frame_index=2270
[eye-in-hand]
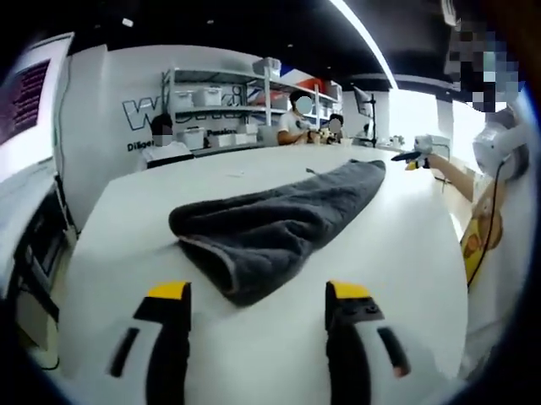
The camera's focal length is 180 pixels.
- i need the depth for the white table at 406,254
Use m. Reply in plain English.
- 0.17m.
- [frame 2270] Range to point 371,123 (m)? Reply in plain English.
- It's roughly 2.03m from the lens.
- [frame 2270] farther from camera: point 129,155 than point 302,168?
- yes
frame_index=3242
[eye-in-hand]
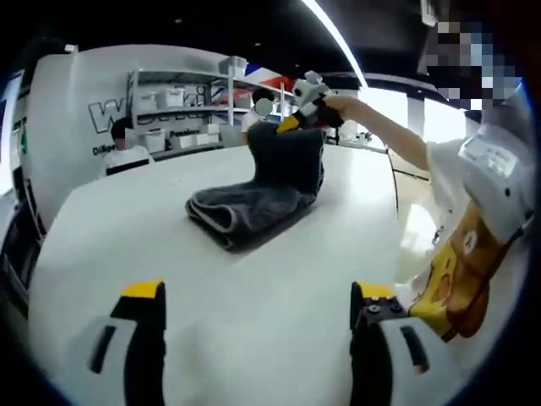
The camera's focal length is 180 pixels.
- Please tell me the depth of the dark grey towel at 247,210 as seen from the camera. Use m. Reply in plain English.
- 0.25m or so.
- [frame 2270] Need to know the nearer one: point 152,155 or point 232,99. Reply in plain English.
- Point 152,155 is closer to the camera.
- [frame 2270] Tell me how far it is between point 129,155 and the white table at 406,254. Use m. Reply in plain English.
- Roughly 2.64m.
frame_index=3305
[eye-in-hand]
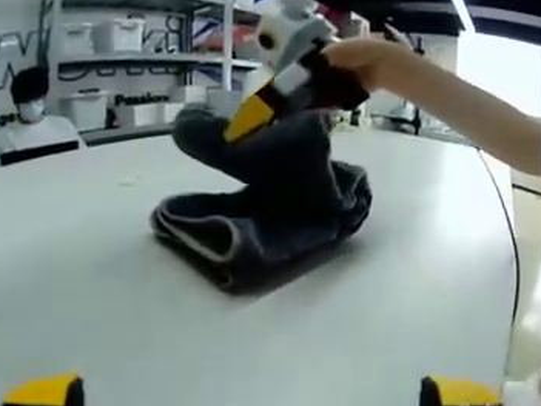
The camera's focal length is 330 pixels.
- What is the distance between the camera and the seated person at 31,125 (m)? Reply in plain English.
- Somewhere near 1.32m.
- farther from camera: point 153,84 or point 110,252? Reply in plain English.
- Point 153,84, it's more distant.
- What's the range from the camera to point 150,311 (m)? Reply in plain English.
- 0.21m or so.
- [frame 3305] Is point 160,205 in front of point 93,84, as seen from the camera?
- yes
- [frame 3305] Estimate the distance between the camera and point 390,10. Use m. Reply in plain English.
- Around 4.79m.
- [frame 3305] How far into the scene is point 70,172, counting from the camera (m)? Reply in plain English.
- About 0.64m.
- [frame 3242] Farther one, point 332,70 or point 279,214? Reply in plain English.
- The farther one is point 332,70.
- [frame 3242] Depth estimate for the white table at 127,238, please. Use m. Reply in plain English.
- Looks like 0.23m.
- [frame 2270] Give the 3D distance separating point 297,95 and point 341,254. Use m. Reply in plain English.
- Roughly 2.40m in a straight line.
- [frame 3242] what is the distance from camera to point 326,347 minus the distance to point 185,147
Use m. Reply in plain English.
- About -2.06m.
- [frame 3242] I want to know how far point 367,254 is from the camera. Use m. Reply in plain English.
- Around 0.21m.
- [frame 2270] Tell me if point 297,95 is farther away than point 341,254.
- yes
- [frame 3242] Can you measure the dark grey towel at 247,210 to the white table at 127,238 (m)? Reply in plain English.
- My estimate is 0.22m.
